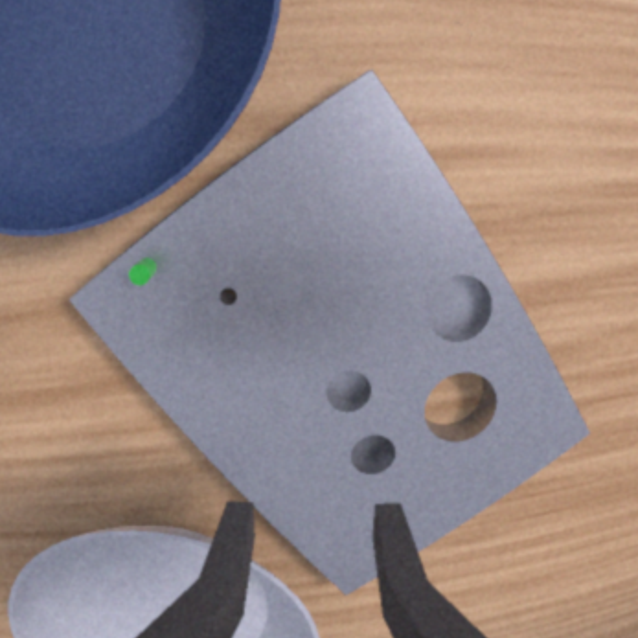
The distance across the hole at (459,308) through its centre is 0.022 m.
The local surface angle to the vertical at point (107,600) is 90°.
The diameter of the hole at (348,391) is 0.015 m.
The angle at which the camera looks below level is 73°.
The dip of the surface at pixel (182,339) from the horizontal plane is 0°.
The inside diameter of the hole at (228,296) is 0.005 m.
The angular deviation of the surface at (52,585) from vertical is 35°.
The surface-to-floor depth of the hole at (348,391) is 0.009 m.
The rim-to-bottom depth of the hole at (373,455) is 0.012 m.
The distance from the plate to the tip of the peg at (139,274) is 0.010 m.
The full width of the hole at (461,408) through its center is 0.026 m.
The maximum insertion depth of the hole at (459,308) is 0.007 m.
